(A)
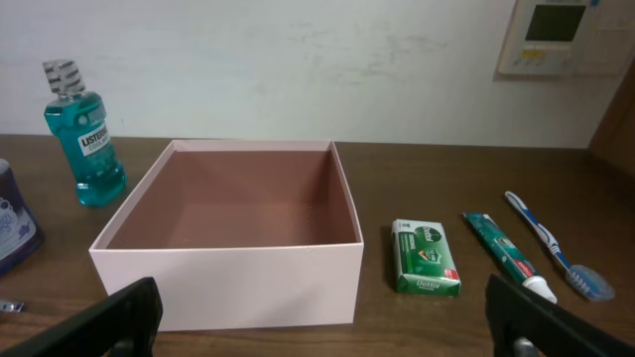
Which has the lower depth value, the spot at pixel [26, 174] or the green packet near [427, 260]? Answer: The green packet near [427, 260]
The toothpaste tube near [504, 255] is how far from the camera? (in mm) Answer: Around 337 millimetres
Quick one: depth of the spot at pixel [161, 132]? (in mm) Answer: Around 622 millimetres
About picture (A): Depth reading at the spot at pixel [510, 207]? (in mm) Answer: Around 446 millimetres
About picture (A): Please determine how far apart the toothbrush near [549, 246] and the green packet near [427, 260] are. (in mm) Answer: Around 166 millimetres
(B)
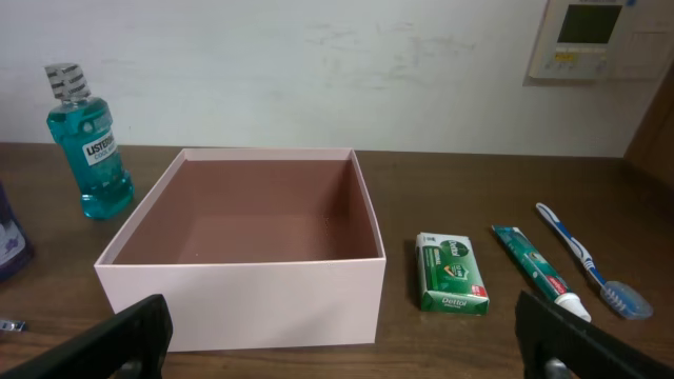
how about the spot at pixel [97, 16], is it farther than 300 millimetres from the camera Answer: Yes
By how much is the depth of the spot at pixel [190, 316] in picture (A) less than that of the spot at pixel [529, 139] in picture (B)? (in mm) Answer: 360 millimetres
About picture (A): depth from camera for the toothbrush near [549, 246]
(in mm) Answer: Around 363 millimetres
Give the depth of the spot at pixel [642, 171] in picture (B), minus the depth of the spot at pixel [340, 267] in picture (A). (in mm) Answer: 348 millimetres
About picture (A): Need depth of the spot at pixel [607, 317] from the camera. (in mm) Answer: Around 293 millimetres
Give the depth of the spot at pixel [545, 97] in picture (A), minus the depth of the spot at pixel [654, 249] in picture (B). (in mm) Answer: 187 millimetres
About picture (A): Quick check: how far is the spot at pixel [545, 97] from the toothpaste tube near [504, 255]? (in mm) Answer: Around 405 millimetres
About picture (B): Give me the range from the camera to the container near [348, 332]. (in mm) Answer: Around 266 millimetres
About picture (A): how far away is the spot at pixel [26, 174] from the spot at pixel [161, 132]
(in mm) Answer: Around 213 millimetres
